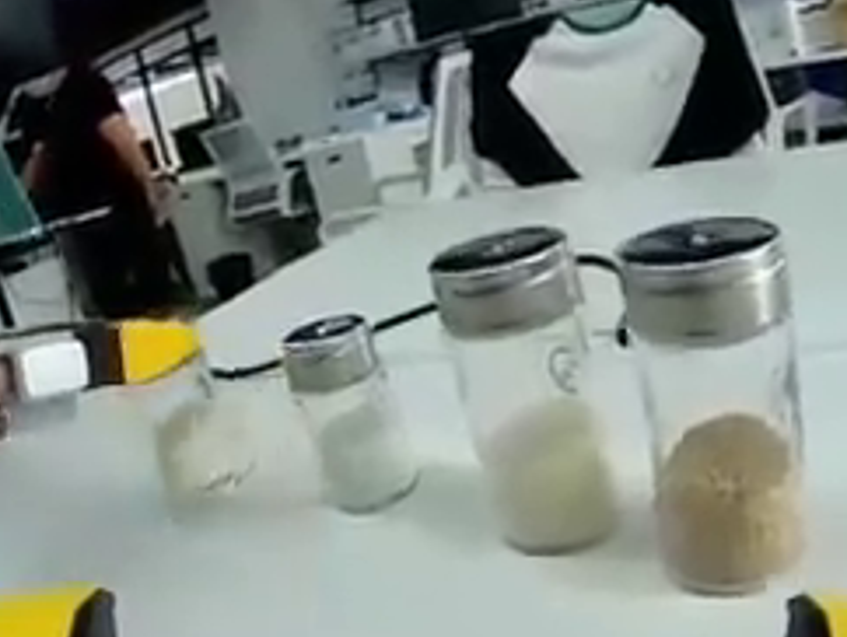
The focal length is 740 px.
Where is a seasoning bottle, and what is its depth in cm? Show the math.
Location: (509, 299)
Edges: (465, 408), (584, 379)
Apparent span = √((584 - 465)² + (408 - 379)²) = 122 px
Real span ≈ 4.6 cm
Depth = focal length · real span / apparent span = 740 · 4.6 / 122 = 27.9 cm
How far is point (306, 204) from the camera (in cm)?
370.3
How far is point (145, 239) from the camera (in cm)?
208.3
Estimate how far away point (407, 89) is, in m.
5.571
